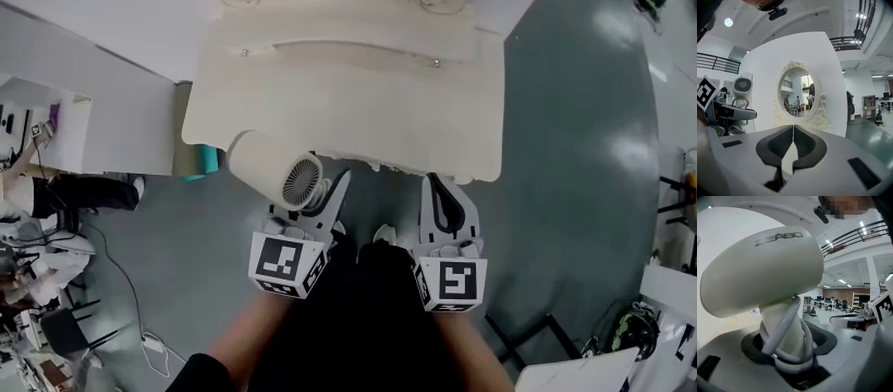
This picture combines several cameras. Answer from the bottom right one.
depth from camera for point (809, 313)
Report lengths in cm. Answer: 383.7
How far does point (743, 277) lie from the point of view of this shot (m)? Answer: 0.038
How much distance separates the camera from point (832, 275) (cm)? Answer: 342.5
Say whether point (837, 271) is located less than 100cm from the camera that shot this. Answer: no
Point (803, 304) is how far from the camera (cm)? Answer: 71.8
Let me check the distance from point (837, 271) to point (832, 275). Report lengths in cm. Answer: 73.6
